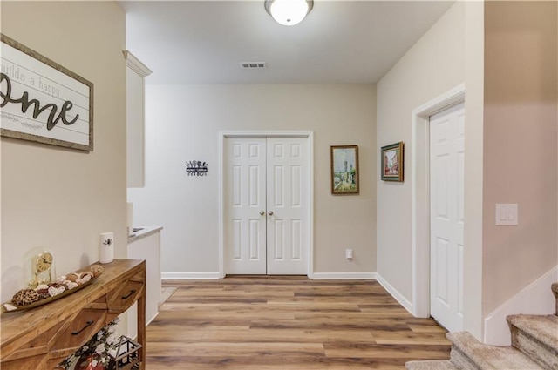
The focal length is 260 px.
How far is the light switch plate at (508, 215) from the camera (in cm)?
148.4
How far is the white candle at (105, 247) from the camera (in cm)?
170.4
